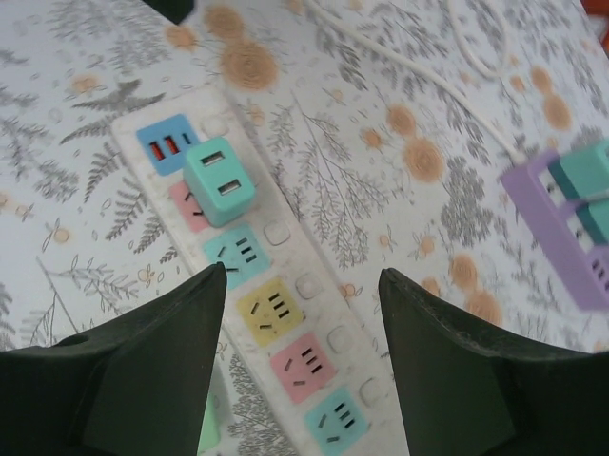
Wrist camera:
Looking at the image, the teal plug adapter is positioned relative to the white power strip in this vertical direction: up.
To reach the white power strip, the teal plug adapter would have to move horizontally in the image, toward the right.
